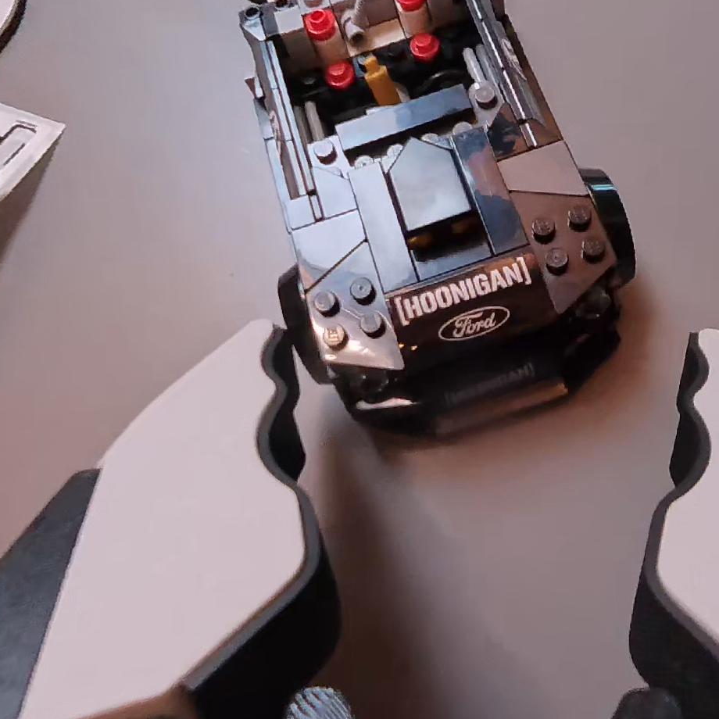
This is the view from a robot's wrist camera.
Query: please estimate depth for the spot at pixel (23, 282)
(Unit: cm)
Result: Roughly 19.8 cm
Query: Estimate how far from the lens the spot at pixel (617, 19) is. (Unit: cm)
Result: Roughly 17.3 cm
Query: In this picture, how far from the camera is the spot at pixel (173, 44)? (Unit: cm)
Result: Roughly 21.6 cm
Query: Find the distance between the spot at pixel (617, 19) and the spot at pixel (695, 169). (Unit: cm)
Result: Roughly 5.6 cm
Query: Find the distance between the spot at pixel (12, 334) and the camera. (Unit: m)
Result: Roughly 0.193 m
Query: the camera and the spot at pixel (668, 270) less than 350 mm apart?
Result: Yes
